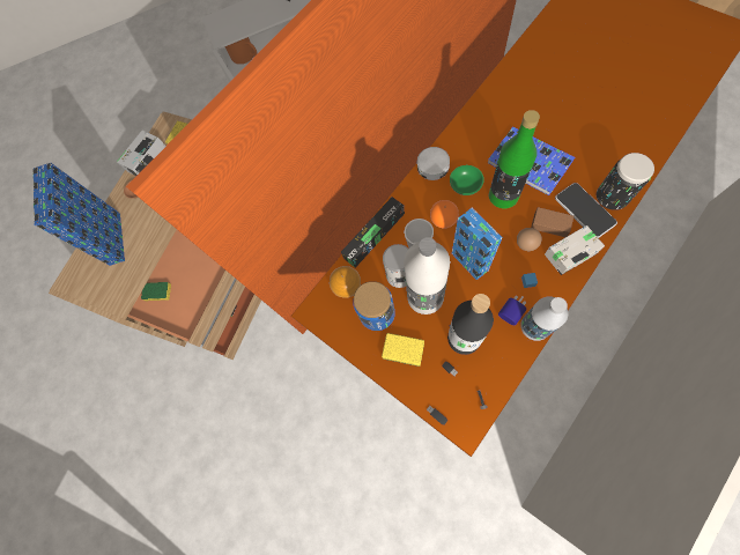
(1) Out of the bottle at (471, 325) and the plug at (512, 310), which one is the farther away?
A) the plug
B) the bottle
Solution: A)
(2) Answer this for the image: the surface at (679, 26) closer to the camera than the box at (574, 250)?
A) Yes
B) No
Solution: B)
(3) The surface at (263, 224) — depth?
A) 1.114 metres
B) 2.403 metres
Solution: A)
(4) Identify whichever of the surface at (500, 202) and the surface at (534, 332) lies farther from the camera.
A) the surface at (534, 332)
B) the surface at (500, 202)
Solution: B)
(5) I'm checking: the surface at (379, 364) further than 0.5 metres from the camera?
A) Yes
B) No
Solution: A)
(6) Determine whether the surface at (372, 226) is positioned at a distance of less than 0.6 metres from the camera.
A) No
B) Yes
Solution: A)
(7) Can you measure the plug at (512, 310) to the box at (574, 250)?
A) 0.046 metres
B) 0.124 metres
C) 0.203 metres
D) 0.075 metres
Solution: C)
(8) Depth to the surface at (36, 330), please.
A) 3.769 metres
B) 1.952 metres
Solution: B)
